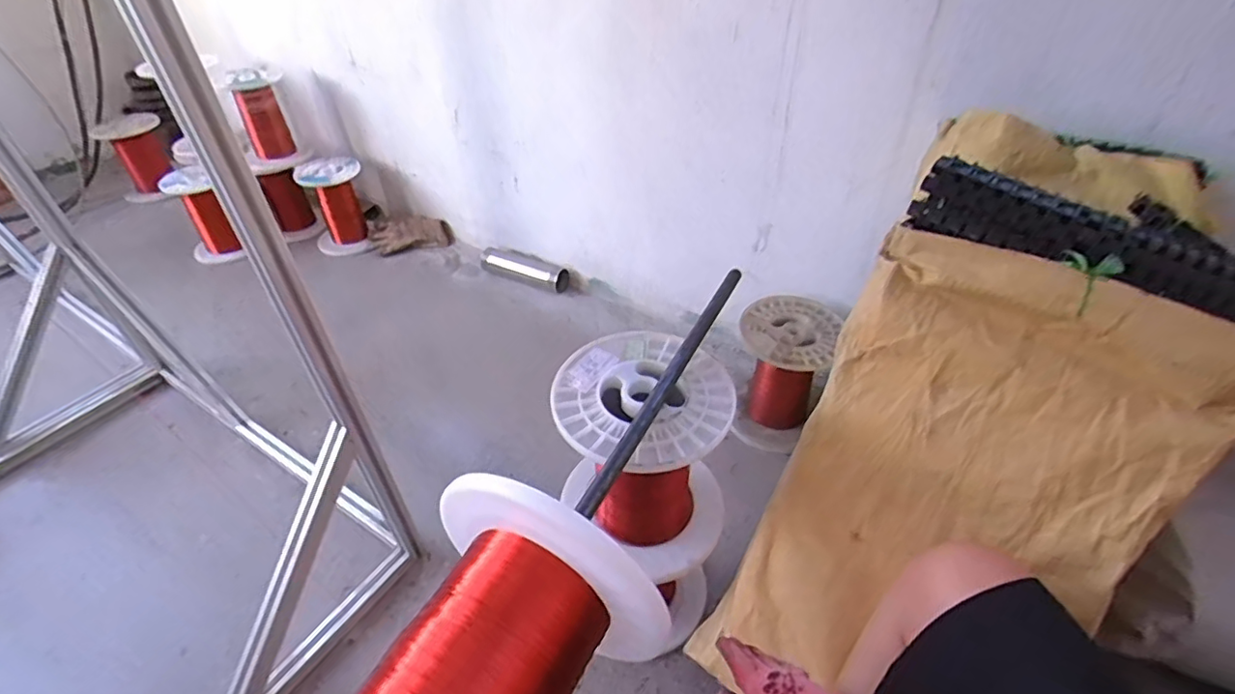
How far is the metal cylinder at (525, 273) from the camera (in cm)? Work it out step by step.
Endpoints: (481, 253), (569, 283)
Physical size ≈ 24.6 cm
Size in the image = sqrt((569 - 481)^2 + (283 - 253)^2) = 93 px
Focal length ≈ 590 px
Depth = focal length * physical size / size in the image = 590 * 24.6 / 93 = 156.1 cm
